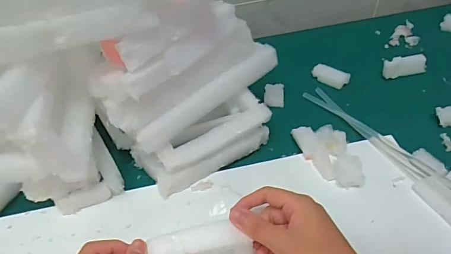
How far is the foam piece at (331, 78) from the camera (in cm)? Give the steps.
Endpoints: (311, 70), (348, 83)
Real size ~ 6.2 cm
Size in pixels = sqrt((348 - 311)**2 + (83 - 70)**2) = 39 px
Focal length ~ 380 px
Depth = focal length * real size / size in pixels = 380 * 6.2 / 39 = 60.4 cm
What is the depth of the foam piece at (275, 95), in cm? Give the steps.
Endpoints: (275, 83), (275, 107)
Real size ~ 3.7 cm
Size in pixels = 107 - 83 = 24 px
Depth = focal length * real size / size in pixels = 380 * 3.7 / 24 = 58.6 cm
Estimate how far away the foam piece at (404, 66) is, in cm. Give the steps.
Endpoints: (382, 70), (426, 61)
Real size ~ 7.2 cm
Size in pixels = sqrt((426 - 382)**2 + (70 - 61)**2) = 45 px
Depth = focal length * real size / size in pixels = 380 * 7.2 / 45 = 60.8 cm
